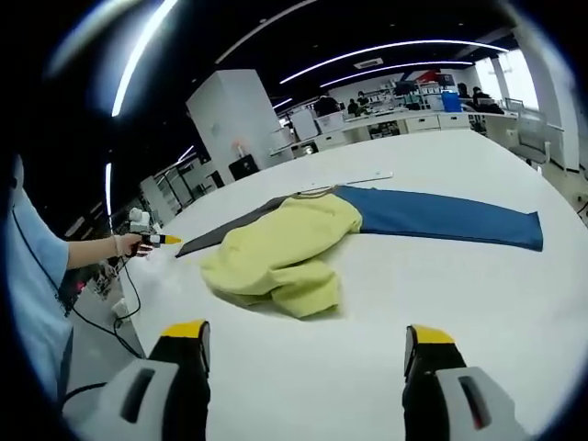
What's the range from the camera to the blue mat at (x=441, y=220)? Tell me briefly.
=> Roughly 9.3 inches.
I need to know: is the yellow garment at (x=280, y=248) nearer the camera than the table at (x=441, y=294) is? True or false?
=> false
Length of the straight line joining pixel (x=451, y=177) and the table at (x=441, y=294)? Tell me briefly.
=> My estimate is 12.0 inches.
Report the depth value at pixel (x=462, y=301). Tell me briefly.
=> The depth is 5.2 inches.
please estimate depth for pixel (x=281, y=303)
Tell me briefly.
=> Maybe 8.7 inches.
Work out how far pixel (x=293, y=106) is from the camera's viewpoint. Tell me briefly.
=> Looks like 201.6 inches.
